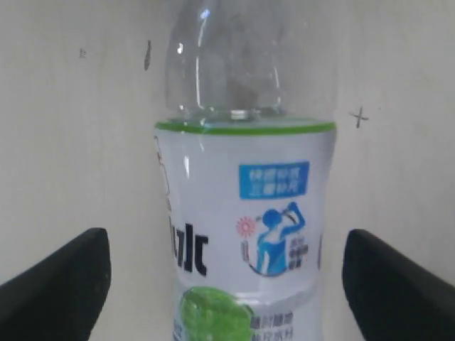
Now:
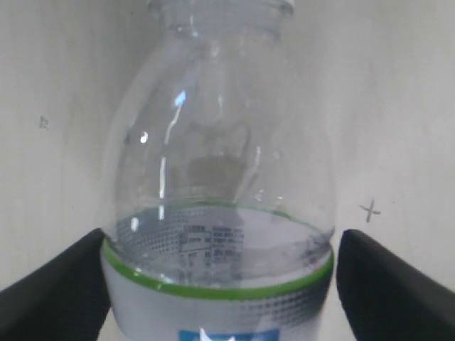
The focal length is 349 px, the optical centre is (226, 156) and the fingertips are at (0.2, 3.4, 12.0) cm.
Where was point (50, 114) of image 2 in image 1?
[88, 46]
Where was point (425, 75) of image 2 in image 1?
out of view
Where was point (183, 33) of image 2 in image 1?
out of view
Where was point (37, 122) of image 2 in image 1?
[77, 53]
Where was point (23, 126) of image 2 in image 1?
[67, 57]
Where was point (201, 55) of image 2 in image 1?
out of view
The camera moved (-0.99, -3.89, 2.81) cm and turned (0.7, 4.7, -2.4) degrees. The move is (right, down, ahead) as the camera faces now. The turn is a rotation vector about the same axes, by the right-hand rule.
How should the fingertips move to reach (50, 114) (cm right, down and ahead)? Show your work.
In image 1: (88, 46)
Lens distortion: small
With the camera's turn undone = (88, 46) rotated by (-0.7, -4.7, 2.4) degrees = (59, 40)
Disparity in y = 40 − 114 = -74 px
Pixels from centre = 40 − 156 = -116 px
Depth = (focal length × move down − pixels from centre × move ahead) / disparity = (349 × (-3.89) − (-116) × 2.81) / (-74) = (-1357.61 − (-325.96)) / (-74) = -1031.65 / (-74) = 13.9 cm
Right of the camera = (x − centre x) × depth / focal length = (50 − 226) × 13.9 / 349 = -7.0 cm
Down from the camera = (y − centre y) × depth / focal length = (114 − 156) × 13.9 / 349 = -1.7 cm
Offset = (right, down, depth) − fingertips = (-7.0, -1.7, 13.9) − (0.2, 3.4, 12.0) = (-7.2, -5.1, 1.9) cm
Between the fingers? no
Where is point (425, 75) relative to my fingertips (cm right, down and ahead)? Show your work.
In image 1: out of view, so can't triangulate
Depth by eye ≈ 14.6 cm
Right of the camera ≈ 8.2 cm
Down from the camera ≈ -3.3 cm
Offset = (right, down, depth) − fingertips = (8.2, -3.3, 14.6) − (0.2, 3.4, 12.0) = (8.0, -6.7, 2.6) cm
Between the fingers? no
